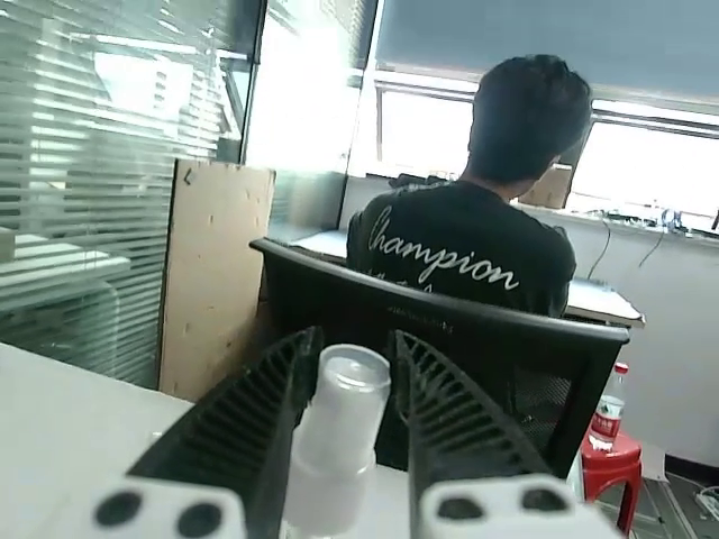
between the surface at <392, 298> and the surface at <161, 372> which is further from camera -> The surface at <161, 372>.
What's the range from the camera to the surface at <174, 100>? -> About 110.4 centimeters.
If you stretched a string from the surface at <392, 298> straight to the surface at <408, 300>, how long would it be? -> About 2.1 centimeters.
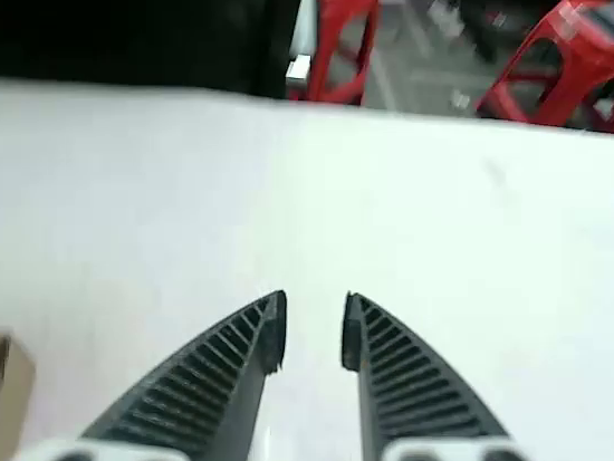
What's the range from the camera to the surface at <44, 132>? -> About 37.8 centimeters.
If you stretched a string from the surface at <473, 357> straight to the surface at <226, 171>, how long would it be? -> About 22.4 centimeters.
